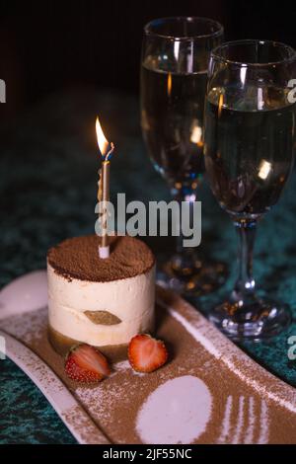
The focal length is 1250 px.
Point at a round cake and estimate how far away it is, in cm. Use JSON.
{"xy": [100, 293], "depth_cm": 78.4}
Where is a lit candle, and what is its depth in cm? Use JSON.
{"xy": [104, 187], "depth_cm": 79.4}
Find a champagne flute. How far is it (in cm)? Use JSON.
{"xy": [179, 125], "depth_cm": 86.3}
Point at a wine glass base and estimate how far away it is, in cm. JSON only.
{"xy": [251, 319], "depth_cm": 86.0}
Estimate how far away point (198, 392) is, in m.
0.768
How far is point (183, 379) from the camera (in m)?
0.782
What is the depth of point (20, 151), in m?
1.139
